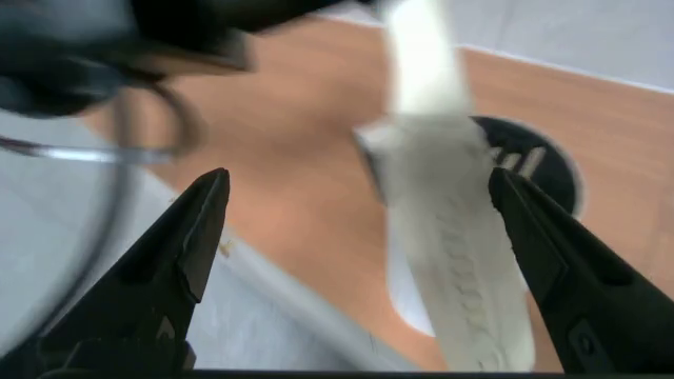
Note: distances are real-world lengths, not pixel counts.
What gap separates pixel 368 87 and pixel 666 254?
55.5cm

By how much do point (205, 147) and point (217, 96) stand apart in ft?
0.63

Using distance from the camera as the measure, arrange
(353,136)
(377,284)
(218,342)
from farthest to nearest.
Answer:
(218,342), (353,136), (377,284)

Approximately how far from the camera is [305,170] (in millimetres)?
620

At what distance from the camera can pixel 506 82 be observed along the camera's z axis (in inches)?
26.43

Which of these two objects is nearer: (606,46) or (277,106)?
(606,46)

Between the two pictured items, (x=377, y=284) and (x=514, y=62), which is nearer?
(x=377, y=284)

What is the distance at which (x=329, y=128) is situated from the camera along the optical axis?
68.1 centimetres

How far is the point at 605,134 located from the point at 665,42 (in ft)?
0.48

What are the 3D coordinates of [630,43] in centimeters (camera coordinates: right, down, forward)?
(46.2, -22.9, 53.1)

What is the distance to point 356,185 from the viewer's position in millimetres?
572

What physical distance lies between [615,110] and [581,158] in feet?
0.45

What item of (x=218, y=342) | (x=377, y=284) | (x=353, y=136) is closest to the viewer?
(x=377, y=284)

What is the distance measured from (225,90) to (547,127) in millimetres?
708

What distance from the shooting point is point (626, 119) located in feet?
1.82

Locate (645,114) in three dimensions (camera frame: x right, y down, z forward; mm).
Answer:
(504, -123, 552)

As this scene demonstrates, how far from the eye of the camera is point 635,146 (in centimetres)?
51.7

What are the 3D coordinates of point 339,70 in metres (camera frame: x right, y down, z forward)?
(0.011, -0.283, 0.811)

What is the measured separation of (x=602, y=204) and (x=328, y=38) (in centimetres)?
73.4

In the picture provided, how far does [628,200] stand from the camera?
0.46 m

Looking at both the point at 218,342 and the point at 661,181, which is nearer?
the point at 661,181

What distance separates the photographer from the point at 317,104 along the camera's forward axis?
742 mm

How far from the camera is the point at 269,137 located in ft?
2.31
